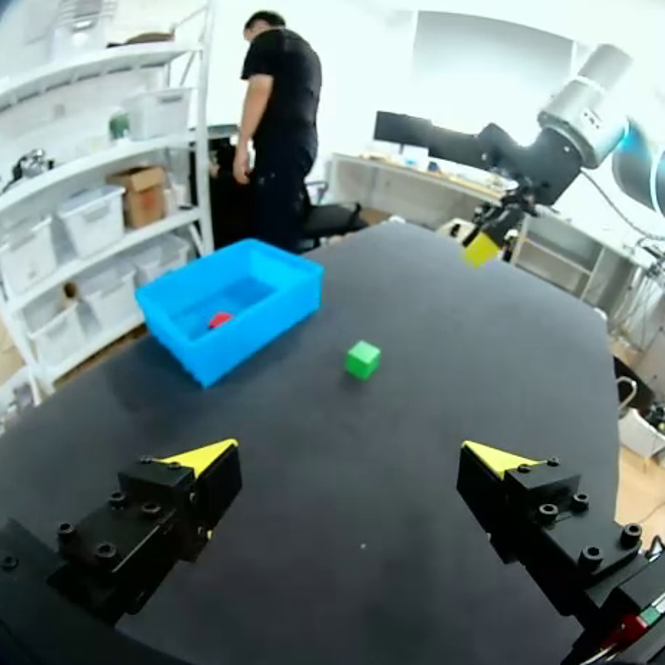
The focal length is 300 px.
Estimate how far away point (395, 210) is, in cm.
317.6
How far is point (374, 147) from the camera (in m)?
2.852
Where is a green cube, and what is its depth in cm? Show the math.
Pixel: (362, 359)
Opposite edges: (354, 376), (370, 345)
Apparent span = √((370 - 354)² + (376 - 345)²) = 35 px
True span ≈ 4.2 cm
Depth = focal length × true span / apparent span = 300 × 4.2 / 35 = 36.0 cm
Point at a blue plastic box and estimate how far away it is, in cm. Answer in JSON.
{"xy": [252, 280], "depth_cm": 51.0}
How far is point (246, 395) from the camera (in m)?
0.327
